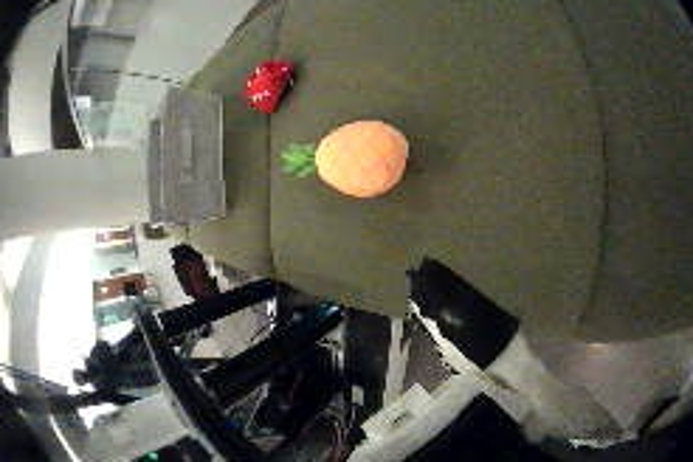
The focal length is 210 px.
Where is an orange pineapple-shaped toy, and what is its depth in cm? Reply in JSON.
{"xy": [361, 159], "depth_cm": 20.2}
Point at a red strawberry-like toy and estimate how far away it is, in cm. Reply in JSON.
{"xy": [269, 85], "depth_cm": 31.7}
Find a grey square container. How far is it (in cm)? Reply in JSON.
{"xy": [184, 156], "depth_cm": 40.1}
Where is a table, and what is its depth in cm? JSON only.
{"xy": [516, 100], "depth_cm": 19.5}
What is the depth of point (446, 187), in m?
0.25
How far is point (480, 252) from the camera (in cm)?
24.1
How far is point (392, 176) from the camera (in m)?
0.21
